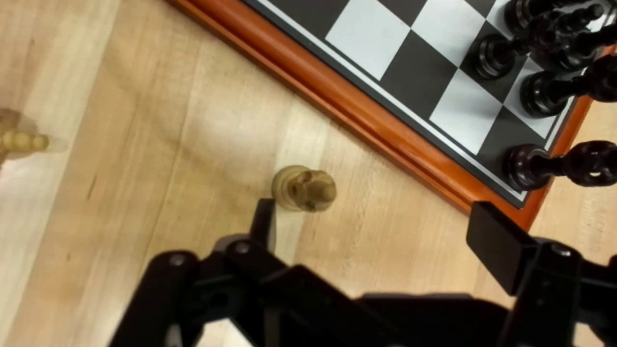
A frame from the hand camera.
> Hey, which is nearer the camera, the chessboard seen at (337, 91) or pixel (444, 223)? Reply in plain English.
The chessboard seen at (337, 91) and pixel (444, 223) differ in depth, and the closer of them is the chessboard seen at (337, 91).
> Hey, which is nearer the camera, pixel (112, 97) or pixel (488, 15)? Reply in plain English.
Pixel (112, 97) and pixel (488, 15) differ in depth, and the closer of them is pixel (112, 97).
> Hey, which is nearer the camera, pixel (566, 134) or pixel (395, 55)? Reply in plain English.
Pixel (566, 134) and pixel (395, 55) differ in depth, and the closer of them is pixel (395, 55).
